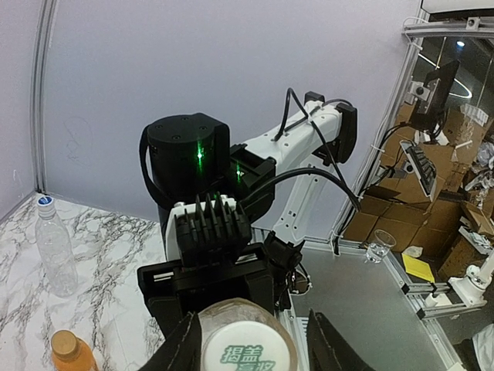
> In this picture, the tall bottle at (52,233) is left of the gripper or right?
Easy: left.
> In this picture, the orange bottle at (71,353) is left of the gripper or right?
Easy: left.
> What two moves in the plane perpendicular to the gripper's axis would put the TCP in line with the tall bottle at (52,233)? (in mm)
Shift 333 mm to the left and 120 mm down.
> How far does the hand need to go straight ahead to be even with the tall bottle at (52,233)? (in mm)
Approx. 217 mm.
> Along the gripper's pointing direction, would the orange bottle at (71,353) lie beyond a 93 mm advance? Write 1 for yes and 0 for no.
0
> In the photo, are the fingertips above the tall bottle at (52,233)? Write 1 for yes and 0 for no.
0.
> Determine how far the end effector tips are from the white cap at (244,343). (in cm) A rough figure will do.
It measures 2 cm.
